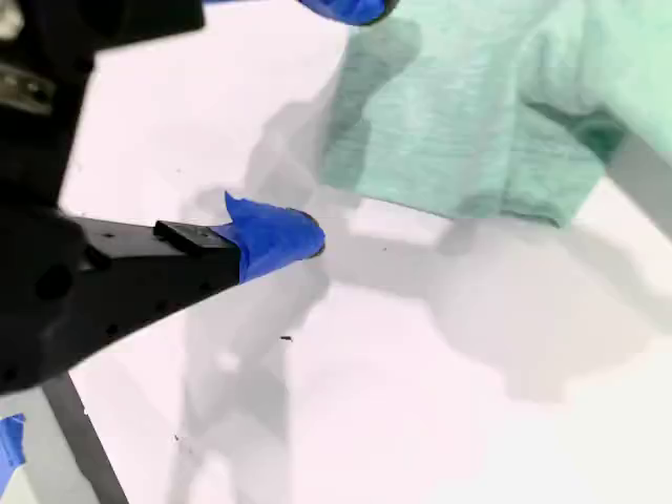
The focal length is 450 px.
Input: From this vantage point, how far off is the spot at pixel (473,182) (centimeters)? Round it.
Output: About 13 centimeters.
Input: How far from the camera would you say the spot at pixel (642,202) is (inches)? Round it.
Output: About 4 inches.
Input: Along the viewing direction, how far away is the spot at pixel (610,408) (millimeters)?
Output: About 113 millimeters.
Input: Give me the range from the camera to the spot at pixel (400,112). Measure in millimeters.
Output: About 142 millimeters.
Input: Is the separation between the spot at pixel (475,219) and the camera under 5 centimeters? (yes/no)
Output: No.
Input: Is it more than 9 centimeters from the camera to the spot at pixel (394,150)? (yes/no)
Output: Yes.
